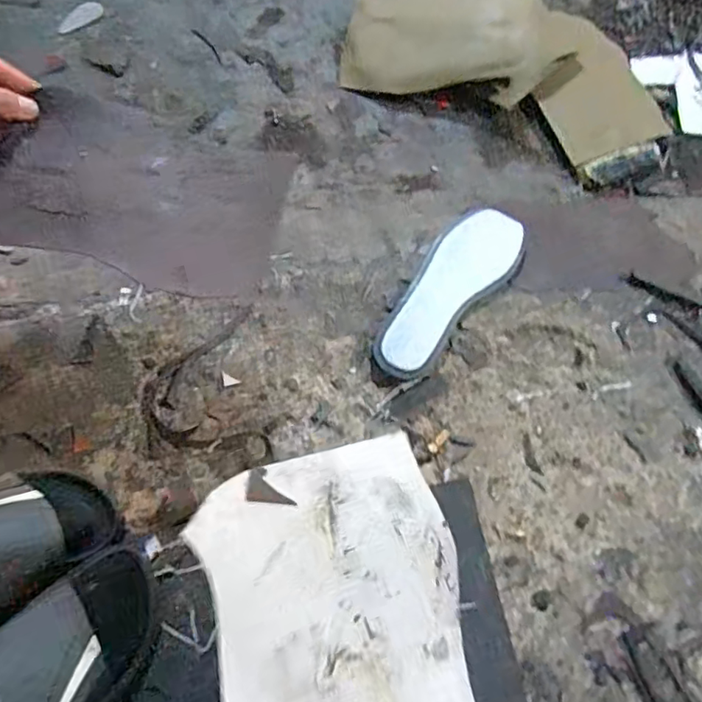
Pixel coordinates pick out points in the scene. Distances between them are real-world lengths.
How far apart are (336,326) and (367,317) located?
1.40 inches

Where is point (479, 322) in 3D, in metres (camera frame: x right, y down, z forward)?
(0.142, -0.032, 0.634)

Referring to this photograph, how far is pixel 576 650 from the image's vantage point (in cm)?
53.4

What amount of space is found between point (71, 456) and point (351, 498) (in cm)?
29.0

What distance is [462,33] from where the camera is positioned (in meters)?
0.799

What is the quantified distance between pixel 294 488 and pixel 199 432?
0.182 metres

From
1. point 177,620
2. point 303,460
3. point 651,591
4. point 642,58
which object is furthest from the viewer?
point 642,58

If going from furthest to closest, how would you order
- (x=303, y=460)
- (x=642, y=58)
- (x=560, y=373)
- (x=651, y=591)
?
(x=642, y=58), (x=560, y=373), (x=651, y=591), (x=303, y=460)

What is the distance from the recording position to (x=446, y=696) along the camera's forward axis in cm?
42.8

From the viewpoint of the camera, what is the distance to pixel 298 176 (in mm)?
760

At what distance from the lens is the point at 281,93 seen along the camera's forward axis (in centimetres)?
80.0

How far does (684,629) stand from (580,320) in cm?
31.7

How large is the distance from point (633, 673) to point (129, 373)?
21.90 inches

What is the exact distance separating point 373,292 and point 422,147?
10.98 inches

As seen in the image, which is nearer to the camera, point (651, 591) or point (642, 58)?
point (651, 591)

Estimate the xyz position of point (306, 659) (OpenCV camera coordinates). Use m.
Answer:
(-0.032, 0.221, 0.410)

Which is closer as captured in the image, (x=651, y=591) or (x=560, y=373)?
(x=651, y=591)

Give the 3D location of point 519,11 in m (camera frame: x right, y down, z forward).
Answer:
(0.237, -0.479, 0.800)

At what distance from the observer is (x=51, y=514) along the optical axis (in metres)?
0.476

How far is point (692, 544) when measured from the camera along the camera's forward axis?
1.885 ft

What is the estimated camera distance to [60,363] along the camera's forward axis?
0.574m

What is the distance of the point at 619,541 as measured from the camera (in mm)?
571

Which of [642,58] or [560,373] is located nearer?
[560,373]
